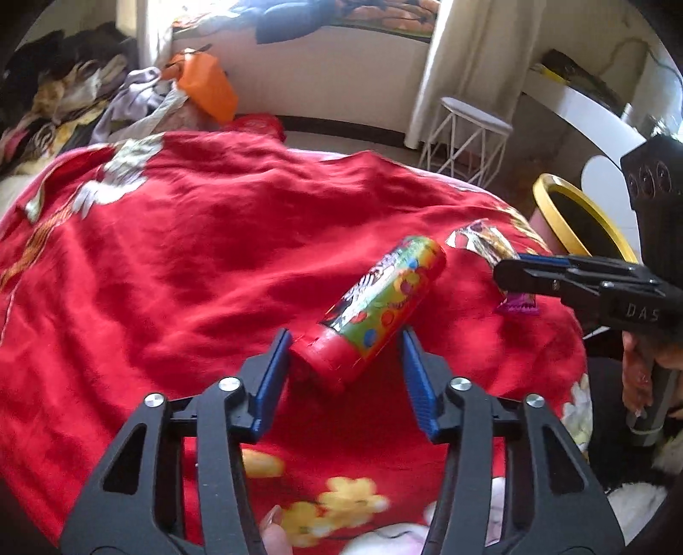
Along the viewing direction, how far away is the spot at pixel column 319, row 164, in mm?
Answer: 224 mm.
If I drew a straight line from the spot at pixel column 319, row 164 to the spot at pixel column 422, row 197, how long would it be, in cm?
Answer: It's about 9.6 cm.
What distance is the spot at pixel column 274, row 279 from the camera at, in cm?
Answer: It's 14.2 cm away.
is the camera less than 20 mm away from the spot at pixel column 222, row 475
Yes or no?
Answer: No
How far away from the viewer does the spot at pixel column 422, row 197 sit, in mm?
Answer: I'd estimate 217 mm.
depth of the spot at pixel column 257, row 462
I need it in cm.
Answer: Roughly 8.2 cm from the viewpoint.
